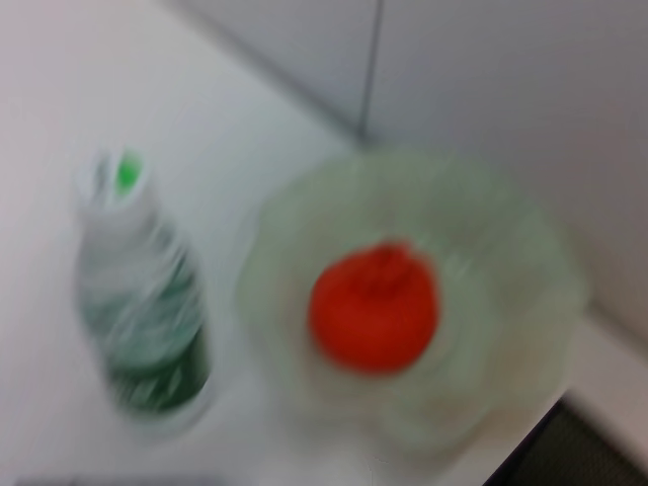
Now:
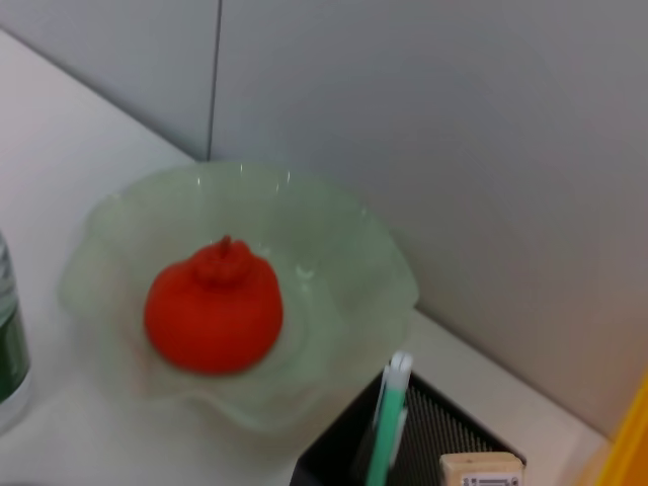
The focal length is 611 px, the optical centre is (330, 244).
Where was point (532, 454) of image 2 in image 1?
out of view
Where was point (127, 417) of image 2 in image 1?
[295, 412]
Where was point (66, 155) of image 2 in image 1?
[227, 144]
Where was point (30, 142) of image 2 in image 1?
[195, 131]
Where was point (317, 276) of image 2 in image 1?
[472, 271]
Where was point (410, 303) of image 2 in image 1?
[577, 311]
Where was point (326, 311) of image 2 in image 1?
[482, 309]
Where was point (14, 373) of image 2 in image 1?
[198, 379]
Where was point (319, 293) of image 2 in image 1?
[474, 289]
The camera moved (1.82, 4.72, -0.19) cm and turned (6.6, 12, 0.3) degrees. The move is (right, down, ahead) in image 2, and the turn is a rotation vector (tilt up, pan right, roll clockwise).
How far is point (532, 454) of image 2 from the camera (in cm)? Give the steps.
Same point in image 1: out of view, so can't triangulate
Depth: about 39.3 cm
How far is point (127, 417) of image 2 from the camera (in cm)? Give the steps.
Same point in image 1: (295, 412)
Lens distortion: small
Without the rotation = (295, 412) rotated by (-6.6, -12, -0.3) degrees = (160, 499)
Shift in y = 499 - 417 = 82 px
Pixels from centre = 499 - 244 = 255 px
Depth = (focal length * move down - pixels from centre * move ahead) / shift = (611 * 4.72 - 255 * (-0.19)) / 82 = (2883.92 - (-48.45)) / 82 = 2932.37 / 82 = 35.8 cm
